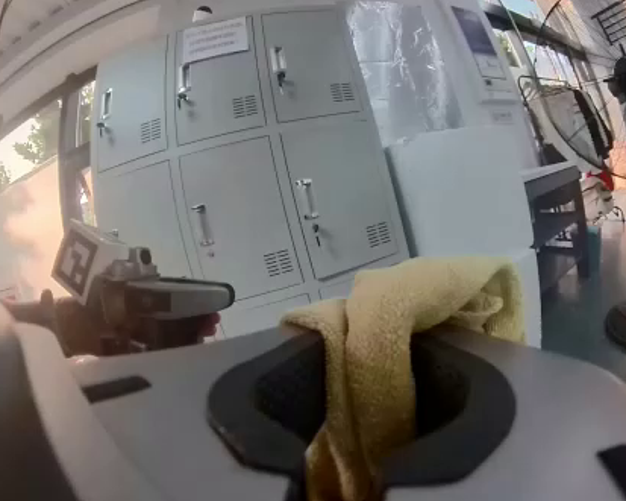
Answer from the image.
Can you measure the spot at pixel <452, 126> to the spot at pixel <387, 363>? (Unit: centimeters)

94.1 centimetres

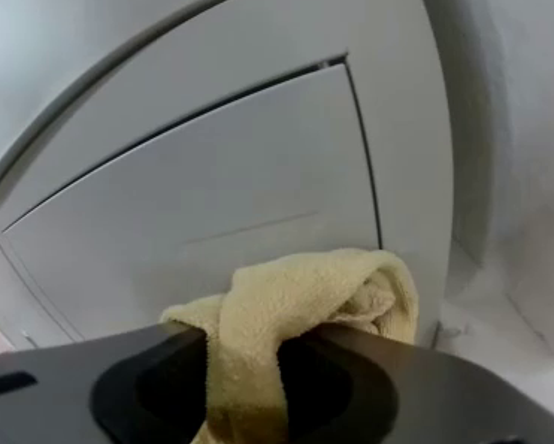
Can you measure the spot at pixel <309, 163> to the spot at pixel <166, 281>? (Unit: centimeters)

8.5 centimetres

